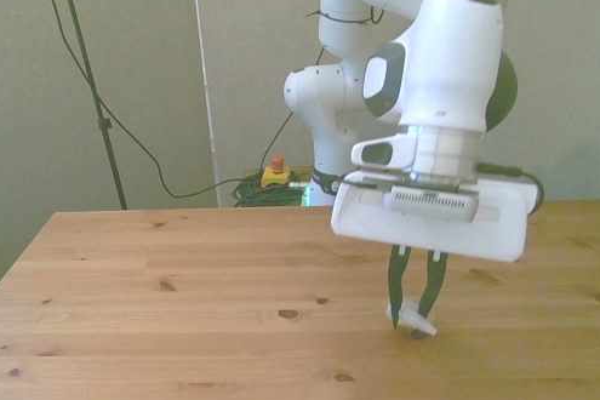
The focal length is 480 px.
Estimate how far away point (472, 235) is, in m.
0.488
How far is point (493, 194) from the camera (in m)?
0.474
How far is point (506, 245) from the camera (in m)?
0.480
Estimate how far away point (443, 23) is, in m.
0.438
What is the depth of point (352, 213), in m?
0.523
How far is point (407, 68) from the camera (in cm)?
47.4
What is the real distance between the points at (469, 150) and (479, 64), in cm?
7.8
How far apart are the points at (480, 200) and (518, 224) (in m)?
0.043
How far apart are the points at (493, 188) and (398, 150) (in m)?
0.106
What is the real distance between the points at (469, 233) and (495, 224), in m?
0.025
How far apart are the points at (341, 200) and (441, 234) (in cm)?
11.1
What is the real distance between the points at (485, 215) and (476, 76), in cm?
13.5
